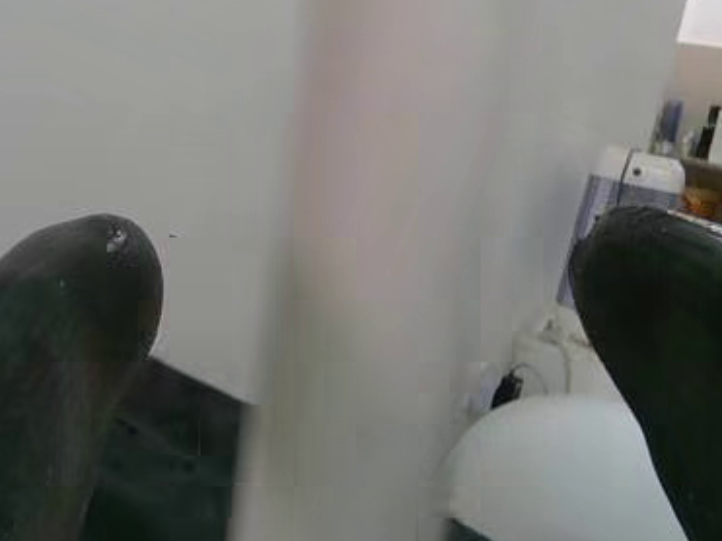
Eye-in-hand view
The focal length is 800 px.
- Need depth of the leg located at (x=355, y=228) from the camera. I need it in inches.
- The leg located at (x=355, y=228) has a depth from the camera of 3.9 inches.
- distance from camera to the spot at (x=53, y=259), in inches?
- The estimated depth of the spot at (x=53, y=259) from the camera is 3.0 inches.
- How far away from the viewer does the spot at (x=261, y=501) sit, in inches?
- In this image, the depth of the spot at (x=261, y=501) is roughly 4.1 inches.
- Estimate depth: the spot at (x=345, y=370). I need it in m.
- From the lens, the spot at (x=345, y=370) is about 0.099 meters away.
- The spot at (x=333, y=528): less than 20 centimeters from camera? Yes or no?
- Yes.
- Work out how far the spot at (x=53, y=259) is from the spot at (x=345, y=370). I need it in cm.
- A straight line from the spot at (x=53, y=259) to the spot at (x=345, y=370) would be 3.9 centimeters long.
